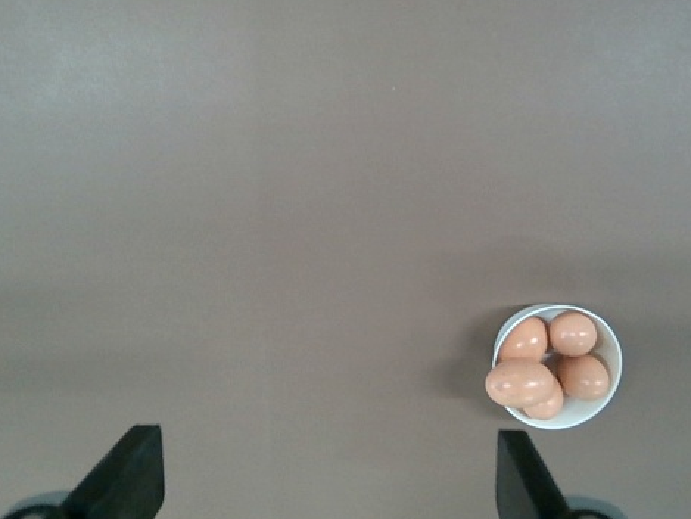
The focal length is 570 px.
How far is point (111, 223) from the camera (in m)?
0.535
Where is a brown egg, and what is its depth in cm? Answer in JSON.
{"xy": [572, 333], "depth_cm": 50.8}
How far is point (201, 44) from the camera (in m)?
0.509
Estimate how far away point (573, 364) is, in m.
0.524
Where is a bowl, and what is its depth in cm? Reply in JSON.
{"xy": [579, 412], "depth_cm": 52.7}
